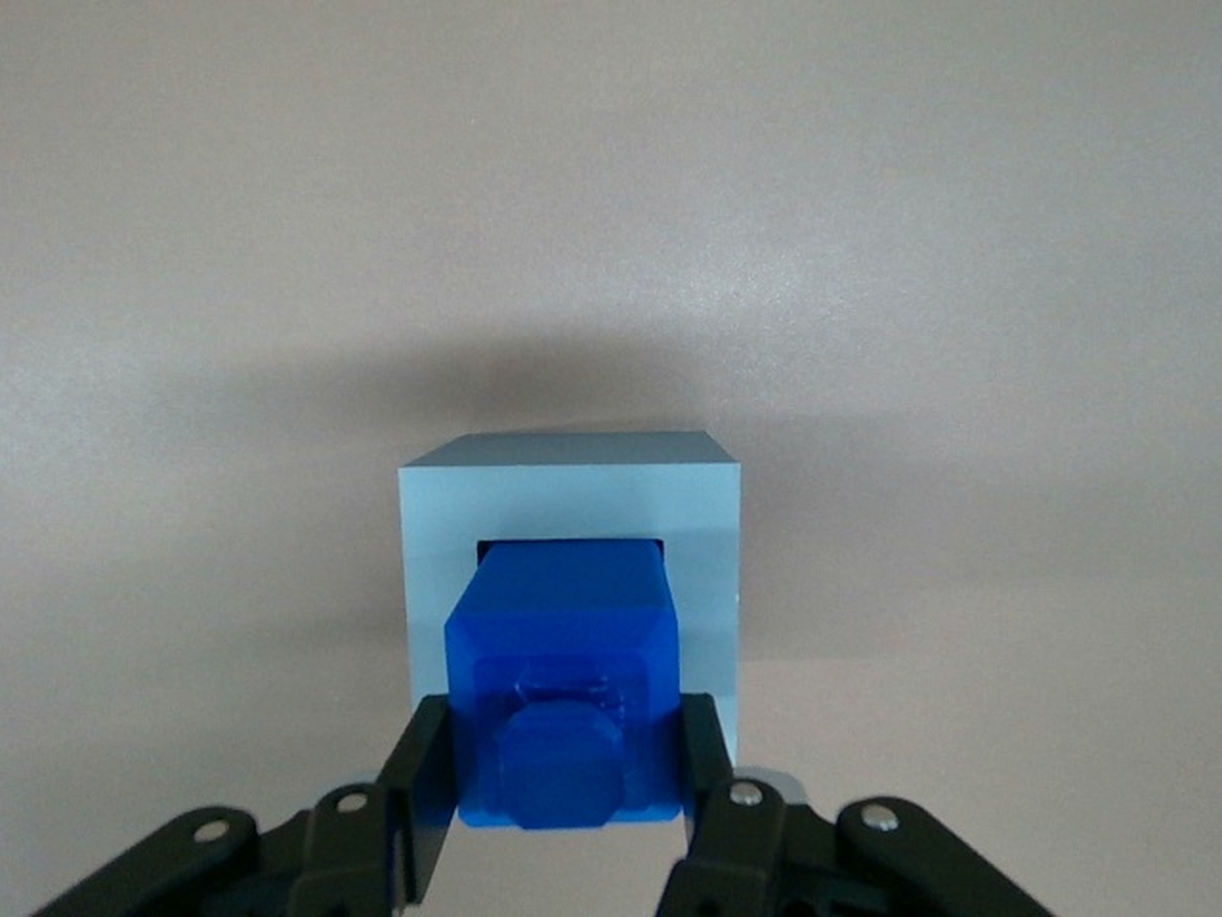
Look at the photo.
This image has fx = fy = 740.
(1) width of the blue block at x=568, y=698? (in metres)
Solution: approx. 0.043 m
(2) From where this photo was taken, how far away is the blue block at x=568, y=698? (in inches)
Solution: approx. 5.3 in
